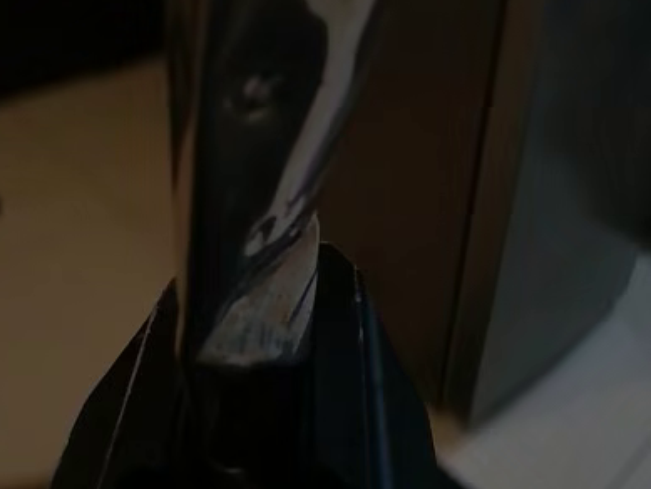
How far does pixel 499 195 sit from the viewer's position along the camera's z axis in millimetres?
755

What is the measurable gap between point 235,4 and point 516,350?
909 millimetres

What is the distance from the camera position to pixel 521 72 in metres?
0.669

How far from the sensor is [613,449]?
0.938 m

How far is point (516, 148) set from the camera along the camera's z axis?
0.714 meters

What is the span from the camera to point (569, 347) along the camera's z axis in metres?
1.070

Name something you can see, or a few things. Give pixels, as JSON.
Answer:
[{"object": "stick", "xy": [271, 37]}]

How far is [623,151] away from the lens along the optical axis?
88.9 centimetres

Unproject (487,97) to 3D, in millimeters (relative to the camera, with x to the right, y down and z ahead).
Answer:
(177, -159, 712)

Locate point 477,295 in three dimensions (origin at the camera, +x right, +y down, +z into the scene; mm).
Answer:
(188, 61, 830)

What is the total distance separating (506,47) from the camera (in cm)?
66.9

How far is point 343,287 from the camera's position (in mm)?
83

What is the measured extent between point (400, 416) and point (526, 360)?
0.947 meters
